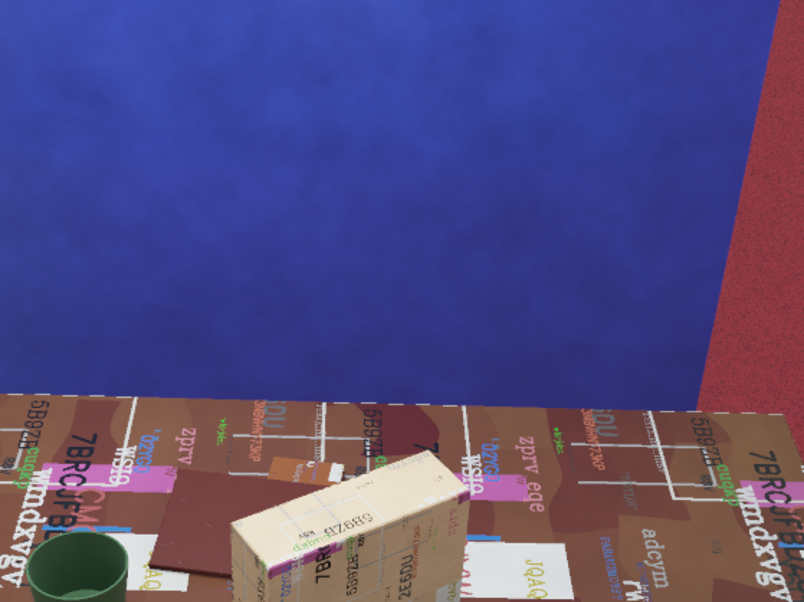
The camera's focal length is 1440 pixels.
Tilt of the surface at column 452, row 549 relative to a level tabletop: 90 degrees
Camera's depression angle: 32 degrees
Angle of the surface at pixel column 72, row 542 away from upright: 6 degrees
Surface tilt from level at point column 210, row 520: 9 degrees
